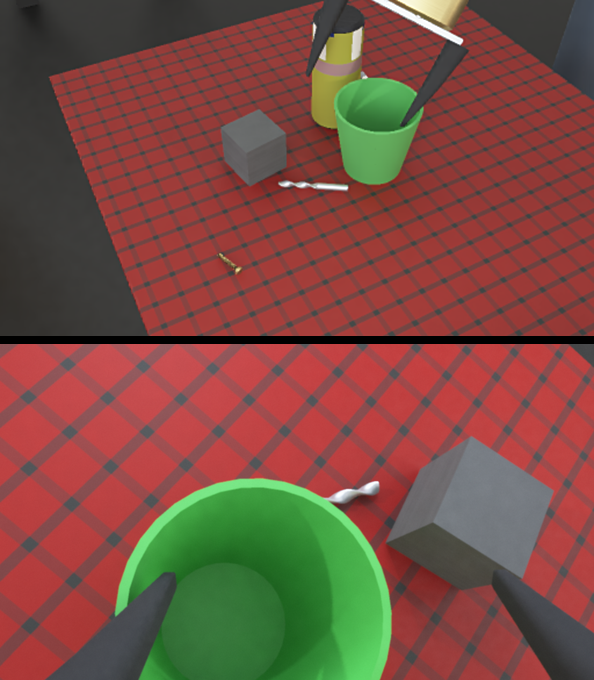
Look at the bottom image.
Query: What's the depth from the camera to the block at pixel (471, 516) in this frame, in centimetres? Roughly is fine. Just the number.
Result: 24
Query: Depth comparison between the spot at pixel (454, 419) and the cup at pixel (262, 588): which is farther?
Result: spot at pixel (454, 419)
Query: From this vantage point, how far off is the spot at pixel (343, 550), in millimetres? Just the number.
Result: 192
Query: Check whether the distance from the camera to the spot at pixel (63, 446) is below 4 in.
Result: No.
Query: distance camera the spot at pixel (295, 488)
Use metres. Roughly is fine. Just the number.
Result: 0.18
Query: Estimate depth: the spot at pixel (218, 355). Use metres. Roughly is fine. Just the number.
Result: 0.28
